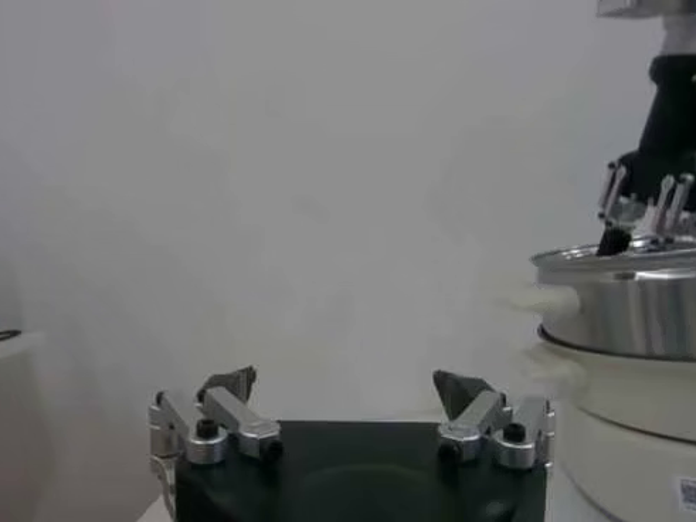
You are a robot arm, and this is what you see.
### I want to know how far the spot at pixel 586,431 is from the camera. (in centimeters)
40.8 centimeters

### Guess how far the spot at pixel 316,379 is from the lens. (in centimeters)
70.1 centimeters

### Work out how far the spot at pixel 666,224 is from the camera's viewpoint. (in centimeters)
37.1 centimeters

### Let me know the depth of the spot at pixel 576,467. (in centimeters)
43.0 centimeters

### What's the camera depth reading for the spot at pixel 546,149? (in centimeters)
64.7 centimeters

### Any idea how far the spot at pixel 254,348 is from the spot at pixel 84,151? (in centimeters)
40.7 centimeters

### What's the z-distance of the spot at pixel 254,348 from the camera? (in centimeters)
70.7 centimeters

